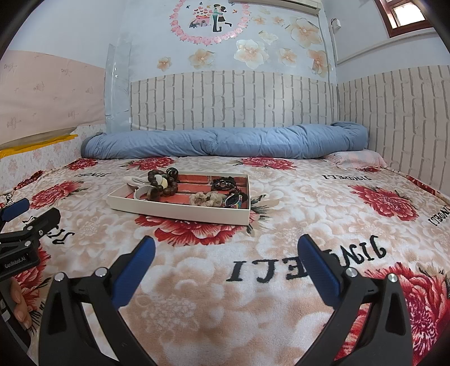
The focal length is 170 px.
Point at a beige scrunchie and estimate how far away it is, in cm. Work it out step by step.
Pixel: (210, 200)
Endpoints: (189, 199), (223, 199)
Apparent size = 223 - 189 = 34 px
Physical size ≈ 7.4 cm
Depth = focal length * physical size / apparent size = 170 * 7.4 / 34 = 37.0 cm
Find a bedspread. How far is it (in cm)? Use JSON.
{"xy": [225, 295], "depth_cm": 16.9}
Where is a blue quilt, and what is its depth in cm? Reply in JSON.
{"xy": [303, 141], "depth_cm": 88.9}
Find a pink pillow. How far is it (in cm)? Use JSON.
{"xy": [361, 159], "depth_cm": 75.6}
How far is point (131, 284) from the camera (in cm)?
6.7
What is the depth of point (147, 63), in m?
1.114
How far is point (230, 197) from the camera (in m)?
0.389
